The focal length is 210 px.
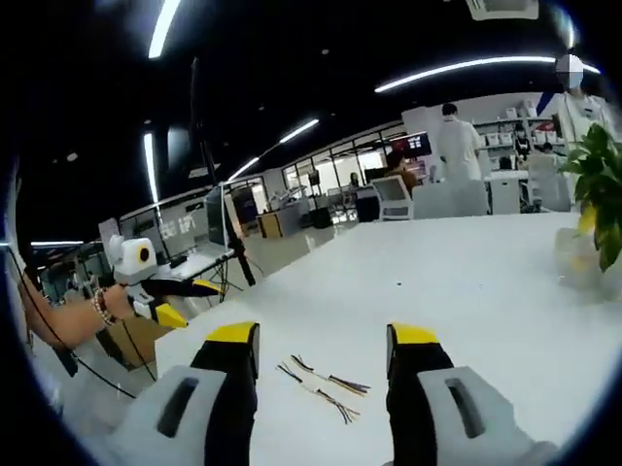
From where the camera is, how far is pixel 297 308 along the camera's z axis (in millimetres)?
510

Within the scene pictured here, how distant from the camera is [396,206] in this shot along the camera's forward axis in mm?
2274

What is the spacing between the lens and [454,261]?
1.575ft

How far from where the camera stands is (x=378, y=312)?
0.402 m

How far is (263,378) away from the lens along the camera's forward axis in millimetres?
291

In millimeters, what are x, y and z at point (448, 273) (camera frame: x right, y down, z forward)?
(329, 93, 441)

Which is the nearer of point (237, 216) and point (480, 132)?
point (480, 132)

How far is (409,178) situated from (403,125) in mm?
4155

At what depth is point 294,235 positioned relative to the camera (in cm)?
526.7

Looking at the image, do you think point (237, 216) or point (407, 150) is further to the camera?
point (237, 216)

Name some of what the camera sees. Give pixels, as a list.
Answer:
- potted plant (602, 185)

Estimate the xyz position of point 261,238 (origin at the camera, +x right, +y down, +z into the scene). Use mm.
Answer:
(-1663, 50, 5857)

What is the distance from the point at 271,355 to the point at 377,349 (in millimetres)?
203

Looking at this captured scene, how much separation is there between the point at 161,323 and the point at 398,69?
4320mm

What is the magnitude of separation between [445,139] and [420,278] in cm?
211.5

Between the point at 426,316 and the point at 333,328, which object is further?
the point at 333,328

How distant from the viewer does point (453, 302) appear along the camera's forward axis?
0.337 metres

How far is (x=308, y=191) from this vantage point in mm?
5700
